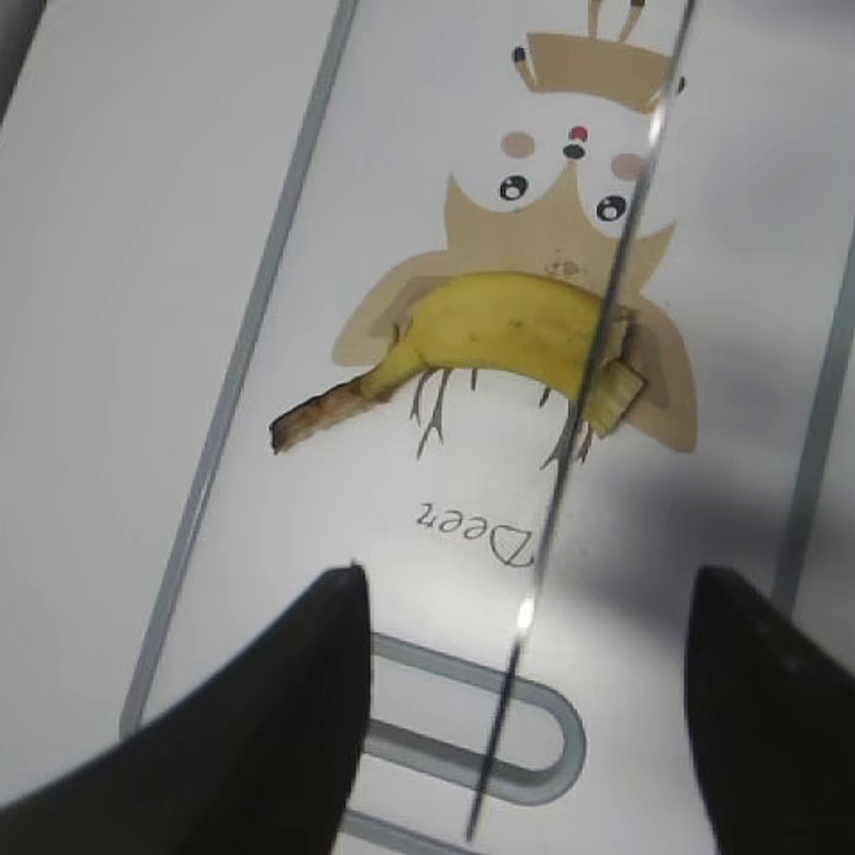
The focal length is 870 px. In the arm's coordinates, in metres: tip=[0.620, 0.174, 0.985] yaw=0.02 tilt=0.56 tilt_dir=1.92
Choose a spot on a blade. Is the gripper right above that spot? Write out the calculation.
Blade: pixel (661, 114)
Spot straight below the gripper: (629, 588)
Gap right in the picture ≈ 0.015 m
Gap up in the picture ≈ 0.176 m
Picture right, in the arm's axes = (cos(yaw), sin(yaw)) = (cos(0.02), sin(0.02)) = (1.000, 0.020)
Picture up, in the arm's axes = (-sin(yaw), cos(yaw)) = (-0.020, 1.000)
Move = gap right · picture right + gap up · picture up = 0.015 · (1.000, 0.020) + 0.176 · (-0.020, 1.000) = (0.011, 0.176) m
New position = tip + move = (0.620, 0.174) + (0.011, 0.176) = (0.631, 0.350) m
Length of the move = √(0.011² + 0.176²) = 0.176 m
Lined up (within 0.02 m)? 0.176 ≥ 0.02, so no
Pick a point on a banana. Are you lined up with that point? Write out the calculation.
Banana: pixel (524, 325)
Spot straight below the gripper: (629, 588)
Gap right in the picture ≈ -0.032 m
Gap up in the picture ≈ 0.089 m
Picture right, in the arm's axes = (cos(yaw), sin(yaw)) = (cos(0.02), sin(0.02)) = (1.000, 0.020)
Picture up, in the arm's axes = (-sin(yaw), cos(yaw)) = (-0.020, 1.000)
Move = gap right · picture right + gap up · picture up = -0.032 · (1.000, 0.020) + 0.089 · (-0.020, 1.000) = (-0.034, 0.088) m
New position = tip + move = (0.620, 0.174) + (-0.034, 0.088) = (0.586, 0.262) m
Length of the move = √((-0.034)² + 0.088²) = 0.094 m
Lined up (within 0.02 m)? 0.094 ≥ 0.02, so no
